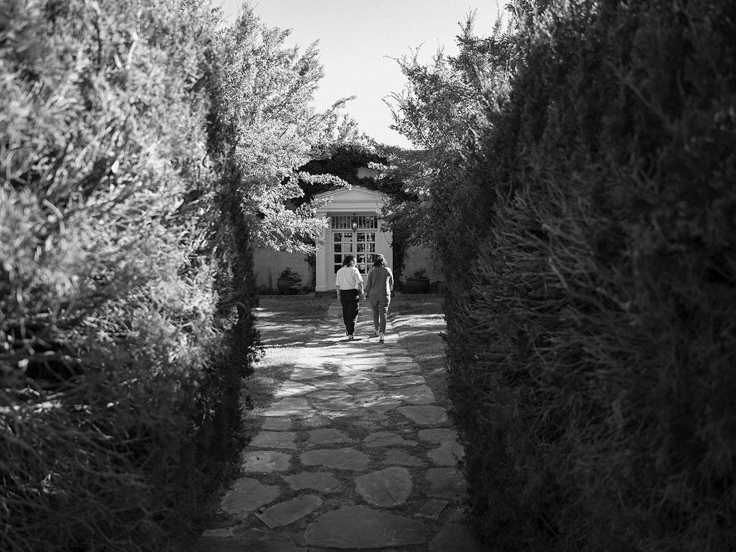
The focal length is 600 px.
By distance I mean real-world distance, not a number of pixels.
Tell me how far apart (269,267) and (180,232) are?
21.8m

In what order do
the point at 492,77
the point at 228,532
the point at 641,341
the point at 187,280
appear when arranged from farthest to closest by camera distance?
the point at 492,77 > the point at 228,532 > the point at 187,280 > the point at 641,341

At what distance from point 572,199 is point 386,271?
10276mm

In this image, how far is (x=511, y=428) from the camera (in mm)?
2845

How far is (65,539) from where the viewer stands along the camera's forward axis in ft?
6.48

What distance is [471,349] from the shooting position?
365 cm

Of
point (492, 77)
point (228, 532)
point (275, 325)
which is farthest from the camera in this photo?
point (275, 325)

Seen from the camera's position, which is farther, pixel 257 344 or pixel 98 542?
pixel 257 344

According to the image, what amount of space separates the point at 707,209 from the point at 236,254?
115 inches

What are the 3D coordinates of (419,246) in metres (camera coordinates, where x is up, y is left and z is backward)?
(1.14, -1.97, -23.21)

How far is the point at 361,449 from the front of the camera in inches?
213

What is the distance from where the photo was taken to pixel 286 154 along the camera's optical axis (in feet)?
35.5

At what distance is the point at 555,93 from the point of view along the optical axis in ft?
8.89

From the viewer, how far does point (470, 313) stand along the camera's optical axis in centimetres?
358

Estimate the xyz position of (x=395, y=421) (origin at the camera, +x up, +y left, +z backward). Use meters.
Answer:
(-1.51, -0.29, -6.28)

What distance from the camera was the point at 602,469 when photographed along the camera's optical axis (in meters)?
1.86

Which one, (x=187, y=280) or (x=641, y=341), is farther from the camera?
(x=187, y=280)

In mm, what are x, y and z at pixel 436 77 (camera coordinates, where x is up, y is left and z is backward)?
(3445, -1183, -10442)

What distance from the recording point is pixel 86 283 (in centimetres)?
191

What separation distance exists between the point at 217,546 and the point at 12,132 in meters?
2.84

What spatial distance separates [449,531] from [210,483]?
1.56 m

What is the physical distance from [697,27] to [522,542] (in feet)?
8.58

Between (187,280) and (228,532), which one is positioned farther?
(228,532)
